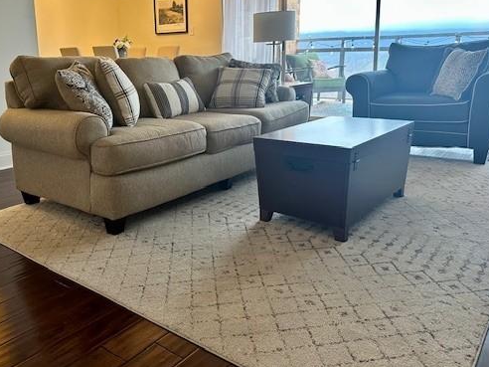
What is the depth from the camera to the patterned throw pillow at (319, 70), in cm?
573.8
